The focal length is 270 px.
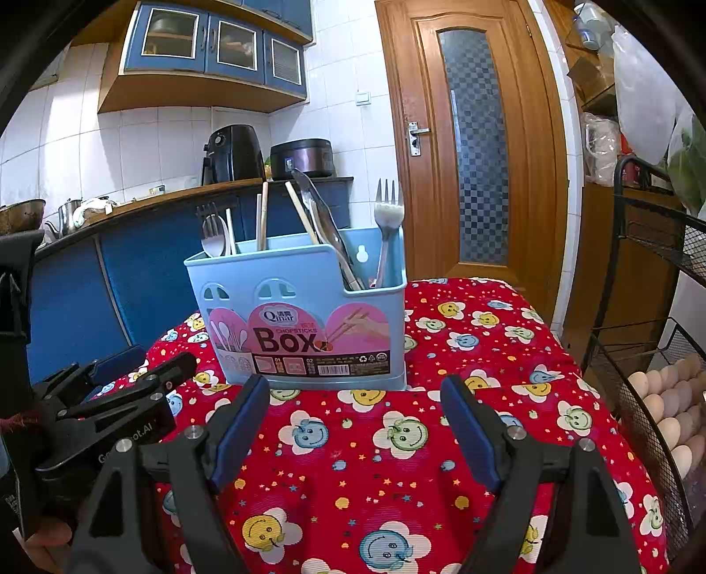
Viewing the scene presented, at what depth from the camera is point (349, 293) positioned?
194 mm

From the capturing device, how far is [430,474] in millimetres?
147

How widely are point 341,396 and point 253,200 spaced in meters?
0.798

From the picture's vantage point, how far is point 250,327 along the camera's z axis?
214mm

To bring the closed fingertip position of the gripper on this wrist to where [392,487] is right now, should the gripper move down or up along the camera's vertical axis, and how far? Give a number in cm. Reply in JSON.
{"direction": "down", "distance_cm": 7.9}

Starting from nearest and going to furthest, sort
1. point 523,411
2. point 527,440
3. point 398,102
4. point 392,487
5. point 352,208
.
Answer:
point 527,440 < point 392,487 < point 523,411 < point 398,102 < point 352,208

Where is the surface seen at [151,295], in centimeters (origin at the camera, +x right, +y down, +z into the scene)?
(-50.1, -2.8, 53.4)

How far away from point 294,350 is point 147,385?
0.125 m

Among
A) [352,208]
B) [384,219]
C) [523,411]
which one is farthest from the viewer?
[352,208]

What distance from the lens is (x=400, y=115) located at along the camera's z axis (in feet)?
3.543

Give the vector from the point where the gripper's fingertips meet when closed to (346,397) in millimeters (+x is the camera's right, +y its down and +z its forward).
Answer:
(-7, 39, 88)

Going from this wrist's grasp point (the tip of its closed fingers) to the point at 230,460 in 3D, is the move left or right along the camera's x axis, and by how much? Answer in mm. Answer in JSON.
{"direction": "left", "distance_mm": 39}

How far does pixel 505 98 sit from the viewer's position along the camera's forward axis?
83.5 cm

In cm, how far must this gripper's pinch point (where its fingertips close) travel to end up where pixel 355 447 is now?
8.1

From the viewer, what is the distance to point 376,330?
0.208m

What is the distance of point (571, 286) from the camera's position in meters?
1.053

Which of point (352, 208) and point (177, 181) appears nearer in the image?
point (177, 181)

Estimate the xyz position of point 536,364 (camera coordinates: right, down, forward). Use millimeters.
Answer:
(191, 60, 233)

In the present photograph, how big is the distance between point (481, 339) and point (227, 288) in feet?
0.898

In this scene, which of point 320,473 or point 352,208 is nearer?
point 320,473

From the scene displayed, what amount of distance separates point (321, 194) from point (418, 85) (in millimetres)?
757

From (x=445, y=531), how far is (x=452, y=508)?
0.016m

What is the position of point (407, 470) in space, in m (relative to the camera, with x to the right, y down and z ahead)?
(0.035, 0.109, 0.155)

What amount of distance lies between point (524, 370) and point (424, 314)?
6.41 inches

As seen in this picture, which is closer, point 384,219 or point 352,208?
point 384,219

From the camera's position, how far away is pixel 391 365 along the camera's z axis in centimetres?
22.4

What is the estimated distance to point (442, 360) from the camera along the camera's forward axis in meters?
0.271
